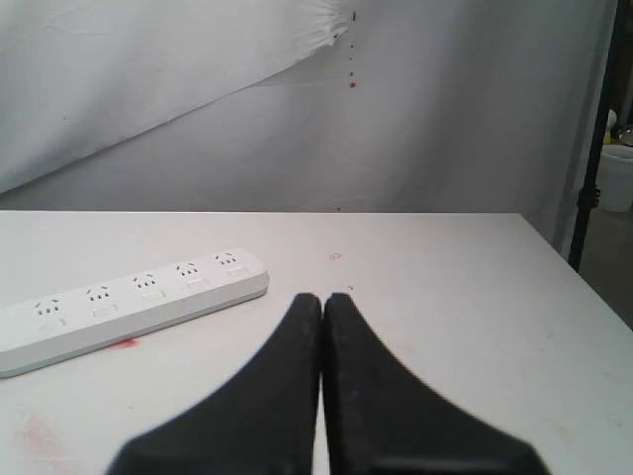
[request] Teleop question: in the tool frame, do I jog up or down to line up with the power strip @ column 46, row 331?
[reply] down
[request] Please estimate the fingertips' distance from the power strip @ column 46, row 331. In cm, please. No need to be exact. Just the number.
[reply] 36
